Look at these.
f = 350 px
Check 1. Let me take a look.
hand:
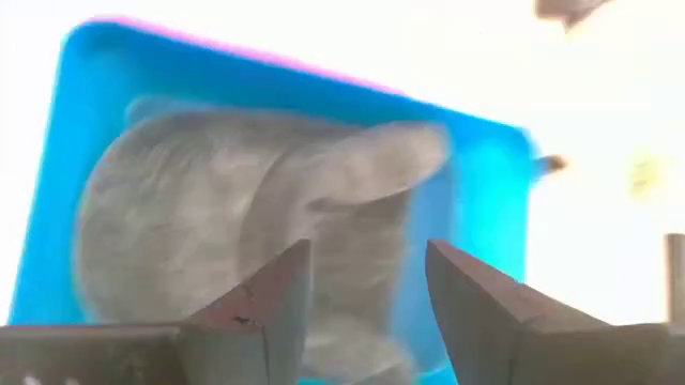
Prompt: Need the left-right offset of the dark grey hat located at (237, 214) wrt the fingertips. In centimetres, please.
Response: left by 6.7

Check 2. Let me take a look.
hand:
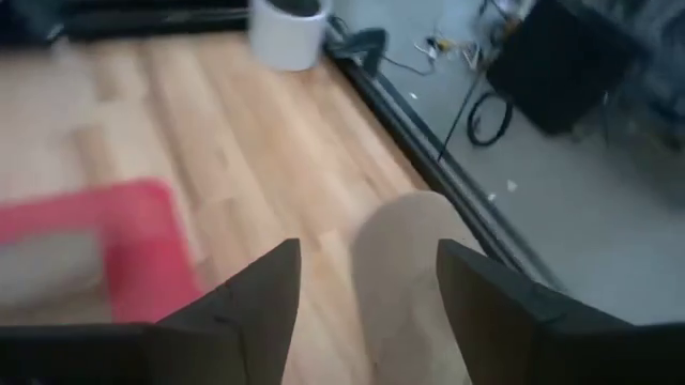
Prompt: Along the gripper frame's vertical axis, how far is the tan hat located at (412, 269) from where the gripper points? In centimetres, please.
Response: down by 10.7

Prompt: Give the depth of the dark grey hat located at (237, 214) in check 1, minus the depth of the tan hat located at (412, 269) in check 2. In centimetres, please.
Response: -10.5

